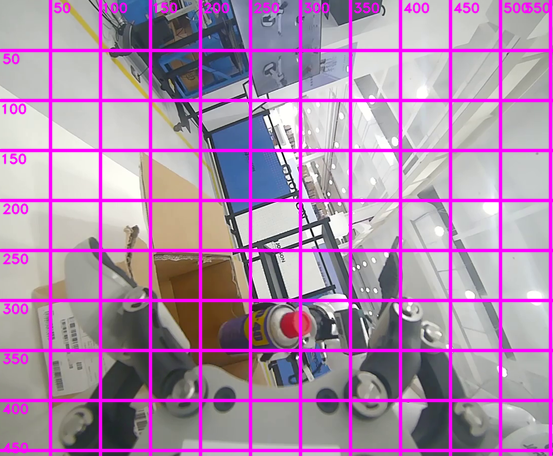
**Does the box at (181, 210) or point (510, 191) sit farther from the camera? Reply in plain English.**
Farther: point (510, 191)

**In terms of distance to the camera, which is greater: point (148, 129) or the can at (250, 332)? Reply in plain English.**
Point (148, 129) is further.

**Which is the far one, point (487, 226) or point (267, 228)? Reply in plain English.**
Farther: point (487, 226)

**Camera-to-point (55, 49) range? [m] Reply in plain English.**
Roughly 1.27 m from the viewpoint.

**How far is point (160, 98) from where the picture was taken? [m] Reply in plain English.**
Point (160, 98) sits about 2.63 m away.

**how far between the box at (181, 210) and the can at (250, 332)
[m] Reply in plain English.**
That's roughly 0.20 m.

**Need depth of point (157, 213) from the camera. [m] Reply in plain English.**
Somewhere near 0.28 m.

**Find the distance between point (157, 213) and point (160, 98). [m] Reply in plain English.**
Roughly 2.99 m in a straight line.

